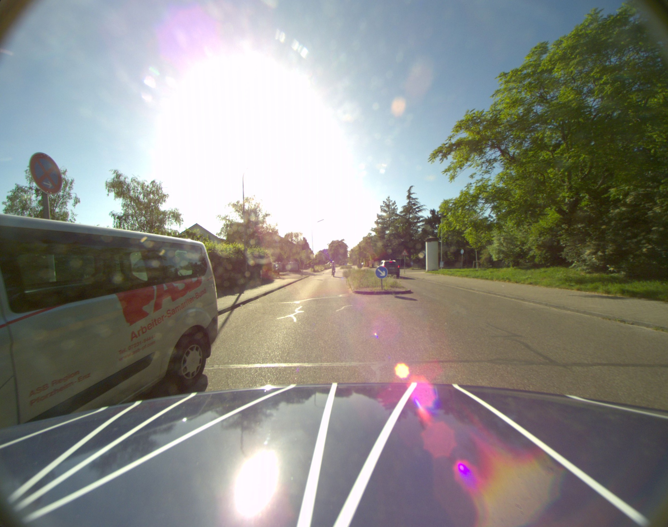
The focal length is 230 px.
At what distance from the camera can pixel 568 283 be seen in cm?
1118

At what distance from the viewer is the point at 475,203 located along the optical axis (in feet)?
46.1

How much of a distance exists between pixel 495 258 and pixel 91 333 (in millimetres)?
22046

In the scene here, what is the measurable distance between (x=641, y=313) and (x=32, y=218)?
55.8 meters

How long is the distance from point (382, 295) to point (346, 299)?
5.63 feet

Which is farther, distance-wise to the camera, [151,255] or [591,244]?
[591,244]

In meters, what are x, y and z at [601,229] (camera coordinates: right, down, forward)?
(12.21, -1.67, 10.78)

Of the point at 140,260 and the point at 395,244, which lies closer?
the point at 140,260

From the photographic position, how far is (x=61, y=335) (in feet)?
5.58

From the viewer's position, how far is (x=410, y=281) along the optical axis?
1983 cm

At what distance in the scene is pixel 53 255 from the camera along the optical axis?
1.78 metres

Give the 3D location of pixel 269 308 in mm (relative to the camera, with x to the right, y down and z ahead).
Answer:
(-2510, 1624, 9002)

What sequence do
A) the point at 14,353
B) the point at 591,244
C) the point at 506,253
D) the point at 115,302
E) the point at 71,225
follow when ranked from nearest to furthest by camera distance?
the point at 14,353 → the point at 115,302 → the point at 591,244 → the point at 506,253 → the point at 71,225

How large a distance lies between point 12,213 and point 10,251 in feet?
159

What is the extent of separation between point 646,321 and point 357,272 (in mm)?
16322

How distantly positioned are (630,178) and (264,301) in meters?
18.5

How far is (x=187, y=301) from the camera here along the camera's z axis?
313cm

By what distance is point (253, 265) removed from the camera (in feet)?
58.5

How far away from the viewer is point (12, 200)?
3080 centimetres

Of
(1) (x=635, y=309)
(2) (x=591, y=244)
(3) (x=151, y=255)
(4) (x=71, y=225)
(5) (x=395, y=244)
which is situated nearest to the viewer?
(3) (x=151, y=255)

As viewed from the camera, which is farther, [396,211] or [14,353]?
[396,211]

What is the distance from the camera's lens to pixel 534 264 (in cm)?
1556

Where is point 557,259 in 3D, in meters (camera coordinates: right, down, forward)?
(14.25, -0.42, 15.02)
